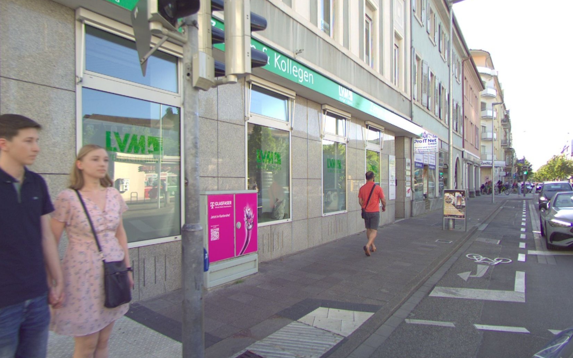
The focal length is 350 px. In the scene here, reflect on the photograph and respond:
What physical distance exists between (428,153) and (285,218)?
42.2ft

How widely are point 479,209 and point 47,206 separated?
64.6ft

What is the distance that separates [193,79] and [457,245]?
777 centimetres

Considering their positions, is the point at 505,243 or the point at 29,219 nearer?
the point at 29,219

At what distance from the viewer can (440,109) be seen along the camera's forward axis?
19.5 metres

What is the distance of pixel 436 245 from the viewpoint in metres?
8.18

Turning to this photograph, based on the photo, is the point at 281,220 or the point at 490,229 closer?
the point at 281,220

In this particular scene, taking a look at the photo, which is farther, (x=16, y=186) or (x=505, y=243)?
(x=505, y=243)

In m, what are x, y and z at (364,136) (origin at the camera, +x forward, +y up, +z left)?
(10.46, 1.22, -2.32)

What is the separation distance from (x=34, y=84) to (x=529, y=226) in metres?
14.9

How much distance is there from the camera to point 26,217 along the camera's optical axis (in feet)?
5.56

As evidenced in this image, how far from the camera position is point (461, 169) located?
27.0 metres

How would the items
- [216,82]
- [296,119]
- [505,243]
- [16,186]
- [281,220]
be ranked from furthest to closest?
[505,243]
[296,119]
[281,220]
[216,82]
[16,186]

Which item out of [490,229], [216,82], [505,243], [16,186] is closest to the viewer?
[16,186]

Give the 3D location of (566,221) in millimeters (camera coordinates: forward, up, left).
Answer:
(8427, -951, -6526)

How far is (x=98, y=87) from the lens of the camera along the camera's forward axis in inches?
152

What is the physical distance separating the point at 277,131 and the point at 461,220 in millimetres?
9053

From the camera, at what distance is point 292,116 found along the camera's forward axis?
7.22 m

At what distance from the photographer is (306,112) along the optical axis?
25.2ft

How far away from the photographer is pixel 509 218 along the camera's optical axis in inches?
587

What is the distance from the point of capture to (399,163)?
14.4 meters

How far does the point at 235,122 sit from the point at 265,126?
5.59ft

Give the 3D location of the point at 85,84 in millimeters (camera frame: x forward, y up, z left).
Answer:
(3739, 1009, 2235)
